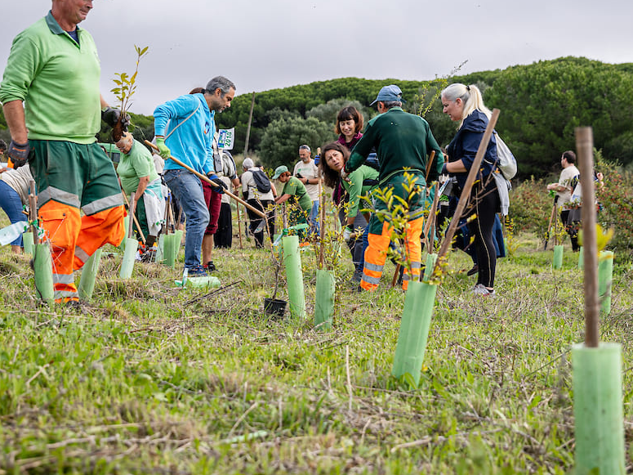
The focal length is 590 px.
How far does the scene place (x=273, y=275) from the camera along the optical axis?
5.47 meters

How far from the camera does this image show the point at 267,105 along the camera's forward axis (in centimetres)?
4530

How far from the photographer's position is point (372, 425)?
6.44 ft

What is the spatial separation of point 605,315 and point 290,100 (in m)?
43.7

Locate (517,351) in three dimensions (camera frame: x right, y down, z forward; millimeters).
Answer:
(1066, 601, 3140)

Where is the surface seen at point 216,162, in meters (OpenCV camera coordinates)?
(-1.07, -0.81, 6.39)

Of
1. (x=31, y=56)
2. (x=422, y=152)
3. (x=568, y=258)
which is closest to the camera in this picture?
(x=31, y=56)

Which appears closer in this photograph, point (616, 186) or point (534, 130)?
point (616, 186)

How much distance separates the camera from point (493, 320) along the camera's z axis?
394 cm

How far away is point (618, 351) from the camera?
149 cm

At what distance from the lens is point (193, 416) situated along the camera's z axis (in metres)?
1.93

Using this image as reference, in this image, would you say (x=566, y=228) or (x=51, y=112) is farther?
(x=566, y=228)

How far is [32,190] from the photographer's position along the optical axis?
3136mm

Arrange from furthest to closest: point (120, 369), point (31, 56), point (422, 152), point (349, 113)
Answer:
1. point (349, 113)
2. point (422, 152)
3. point (31, 56)
4. point (120, 369)

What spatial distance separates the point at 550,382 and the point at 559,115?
1192 inches

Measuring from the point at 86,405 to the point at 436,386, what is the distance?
1307mm

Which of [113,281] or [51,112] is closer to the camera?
[51,112]

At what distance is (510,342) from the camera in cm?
328

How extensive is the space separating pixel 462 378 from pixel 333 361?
0.57 metres

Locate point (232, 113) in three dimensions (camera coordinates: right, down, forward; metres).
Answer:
(-5.59, -8.28, 39.56)

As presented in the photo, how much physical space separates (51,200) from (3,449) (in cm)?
205

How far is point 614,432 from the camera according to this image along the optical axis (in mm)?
1471

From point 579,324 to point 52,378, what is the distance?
3.25m
